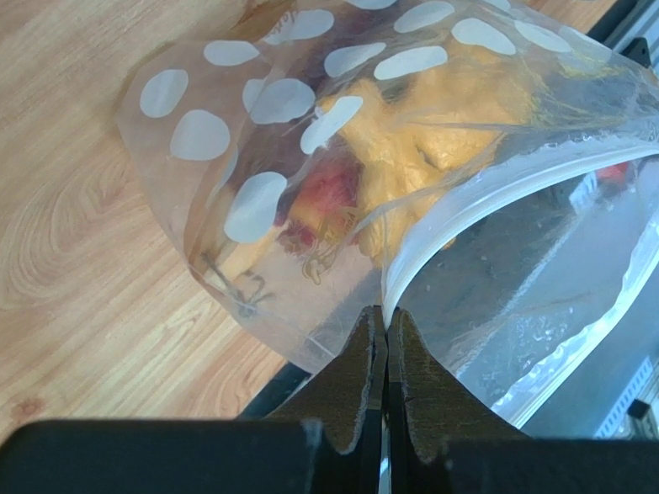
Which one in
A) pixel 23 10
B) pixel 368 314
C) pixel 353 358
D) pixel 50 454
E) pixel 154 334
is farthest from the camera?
pixel 154 334

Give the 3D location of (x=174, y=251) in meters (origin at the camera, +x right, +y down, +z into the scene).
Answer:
(-0.093, 0.003, 0.345)

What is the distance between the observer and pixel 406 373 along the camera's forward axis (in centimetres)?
9.6

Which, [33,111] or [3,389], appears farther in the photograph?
[3,389]

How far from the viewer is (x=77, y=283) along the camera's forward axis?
1.048 ft

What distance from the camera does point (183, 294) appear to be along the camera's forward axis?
355 mm

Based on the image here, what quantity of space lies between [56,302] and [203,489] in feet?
1.04

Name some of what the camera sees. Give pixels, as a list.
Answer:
- whitish zipper (534, 180)

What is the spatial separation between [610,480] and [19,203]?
318mm

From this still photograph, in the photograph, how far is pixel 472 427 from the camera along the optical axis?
0.249ft

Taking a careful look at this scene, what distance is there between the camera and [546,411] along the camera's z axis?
0.64 m

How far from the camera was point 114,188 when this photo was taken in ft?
1.04

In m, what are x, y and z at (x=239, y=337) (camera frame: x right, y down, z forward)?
(-0.061, 0.062, 0.386)

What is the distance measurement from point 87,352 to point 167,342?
0.151 feet

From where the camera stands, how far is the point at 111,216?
0.32 meters

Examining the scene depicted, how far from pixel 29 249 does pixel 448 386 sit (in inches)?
10.89

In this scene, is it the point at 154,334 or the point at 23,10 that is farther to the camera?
the point at 154,334

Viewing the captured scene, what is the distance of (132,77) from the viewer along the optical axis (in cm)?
30.7
